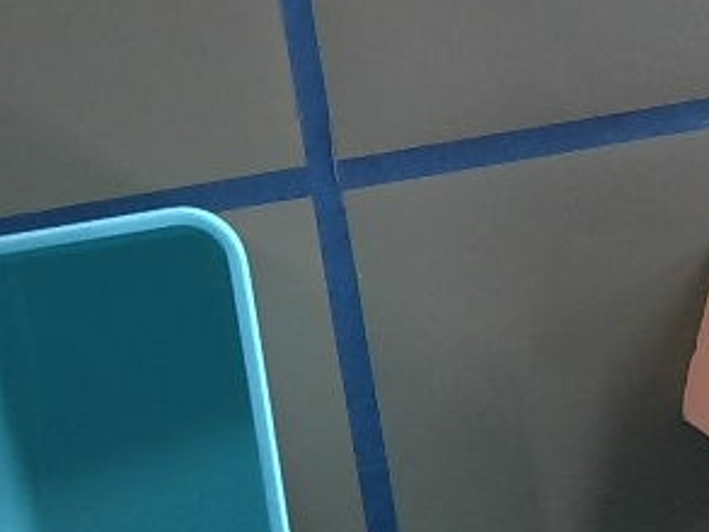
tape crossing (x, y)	(x=325, y=172)
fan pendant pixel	fan pendant not visible
